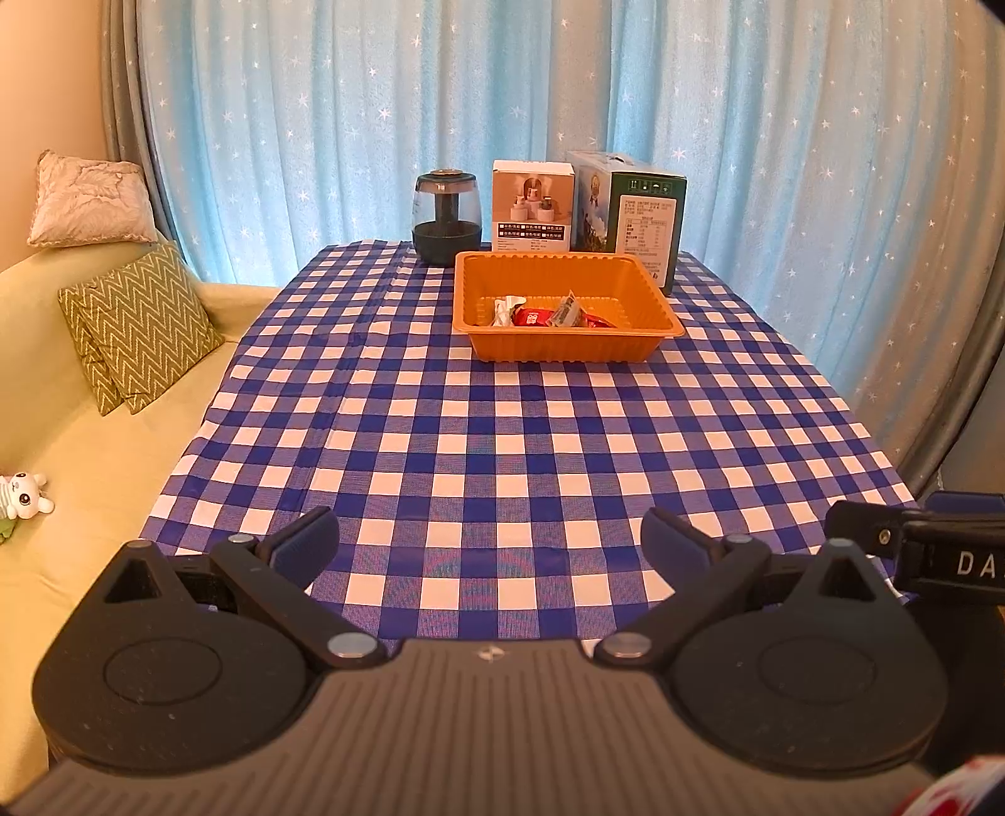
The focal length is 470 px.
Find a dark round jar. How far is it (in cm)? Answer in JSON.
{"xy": [446, 217], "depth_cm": 80.2}
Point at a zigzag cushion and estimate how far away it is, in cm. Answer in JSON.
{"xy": [141, 327], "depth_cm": 99.8}
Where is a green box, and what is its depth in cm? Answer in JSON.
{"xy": [629, 217], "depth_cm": 65.3}
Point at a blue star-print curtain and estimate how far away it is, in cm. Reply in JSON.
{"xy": [315, 126], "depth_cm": 98.3}
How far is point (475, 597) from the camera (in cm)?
32.2
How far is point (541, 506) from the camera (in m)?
0.395
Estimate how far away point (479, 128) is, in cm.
93.5
